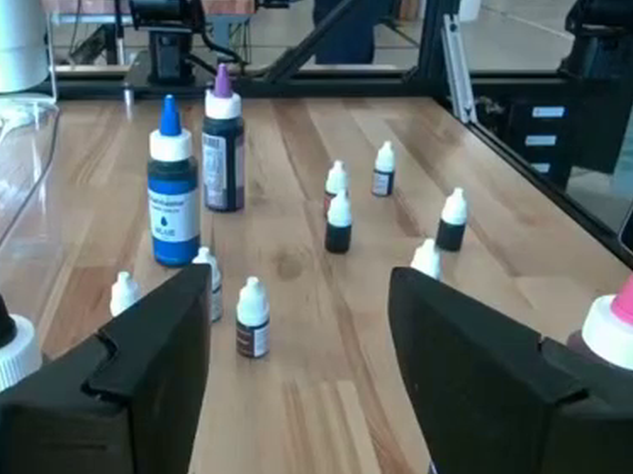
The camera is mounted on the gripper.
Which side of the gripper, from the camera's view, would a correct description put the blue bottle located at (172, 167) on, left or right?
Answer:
left
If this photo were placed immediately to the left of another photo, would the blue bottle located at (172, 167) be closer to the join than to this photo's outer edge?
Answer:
no
